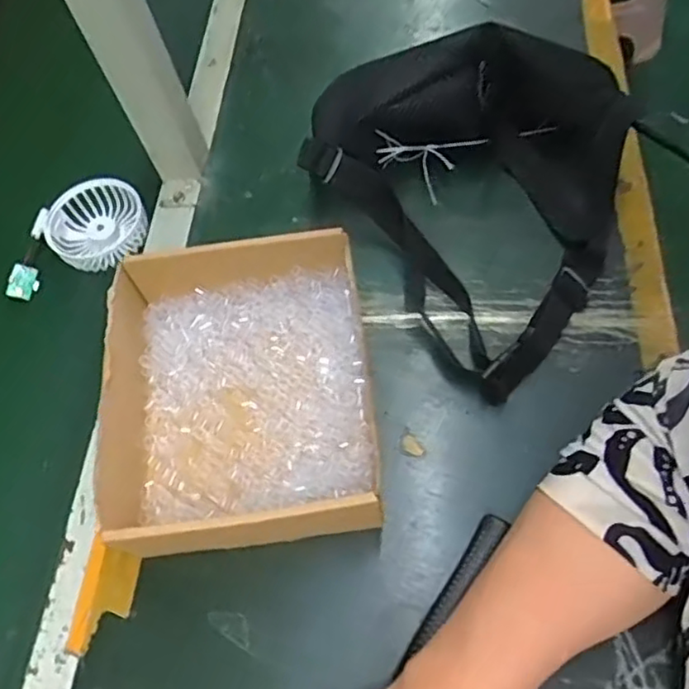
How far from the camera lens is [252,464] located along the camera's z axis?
456mm

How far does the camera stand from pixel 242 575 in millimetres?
431

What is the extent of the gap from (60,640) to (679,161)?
0.56 m

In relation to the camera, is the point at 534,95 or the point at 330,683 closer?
the point at 330,683

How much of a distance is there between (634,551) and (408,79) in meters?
0.39

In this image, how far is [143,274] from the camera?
490 mm

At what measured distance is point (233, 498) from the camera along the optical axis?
447 mm

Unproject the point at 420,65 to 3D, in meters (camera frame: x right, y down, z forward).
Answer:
(0.062, -0.230, 0.533)

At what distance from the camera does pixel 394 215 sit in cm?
53.0

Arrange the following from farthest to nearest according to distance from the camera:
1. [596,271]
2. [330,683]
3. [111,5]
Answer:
[596,271] > [111,5] > [330,683]

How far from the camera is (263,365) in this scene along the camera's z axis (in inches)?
19.35

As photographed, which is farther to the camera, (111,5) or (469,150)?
(469,150)

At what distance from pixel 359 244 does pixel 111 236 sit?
234 millimetres

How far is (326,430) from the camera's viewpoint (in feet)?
1.50

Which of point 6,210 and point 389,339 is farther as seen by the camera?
point 6,210

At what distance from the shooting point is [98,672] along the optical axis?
0.41 meters

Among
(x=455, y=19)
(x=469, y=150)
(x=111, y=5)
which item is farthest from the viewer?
(x=455, y=19)

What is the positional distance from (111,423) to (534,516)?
278 mm

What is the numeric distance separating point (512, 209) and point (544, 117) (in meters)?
0.08

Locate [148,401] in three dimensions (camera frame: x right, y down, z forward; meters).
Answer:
(-0.147, 0.042, 0.485)

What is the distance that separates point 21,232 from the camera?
0.59m

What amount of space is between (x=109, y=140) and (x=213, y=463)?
12.19 inches

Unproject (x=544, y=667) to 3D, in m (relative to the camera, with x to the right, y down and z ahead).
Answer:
(0.106, 0.171, 0.343)
